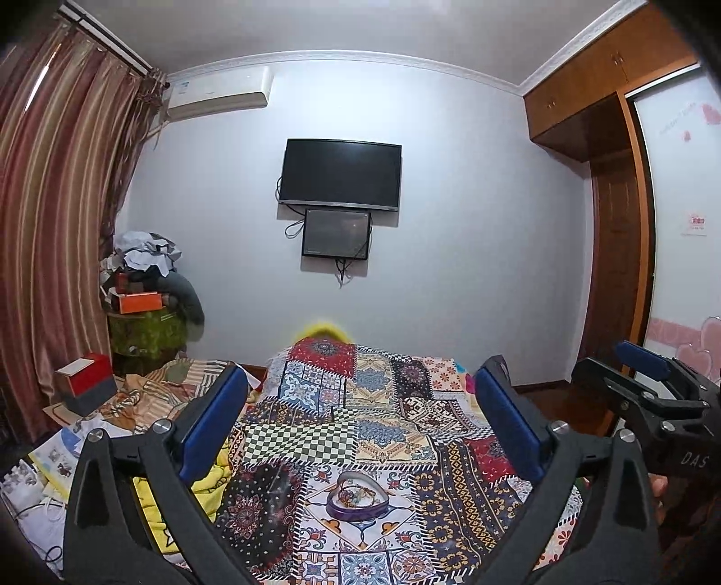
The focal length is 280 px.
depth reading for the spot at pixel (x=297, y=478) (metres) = 0.42
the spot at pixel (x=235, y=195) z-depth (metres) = 1.62
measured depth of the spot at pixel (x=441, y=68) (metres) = 1.56
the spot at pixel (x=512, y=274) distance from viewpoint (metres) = 1.77
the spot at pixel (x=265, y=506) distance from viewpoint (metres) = 0.34
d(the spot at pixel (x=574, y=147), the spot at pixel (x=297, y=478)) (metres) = 2.60
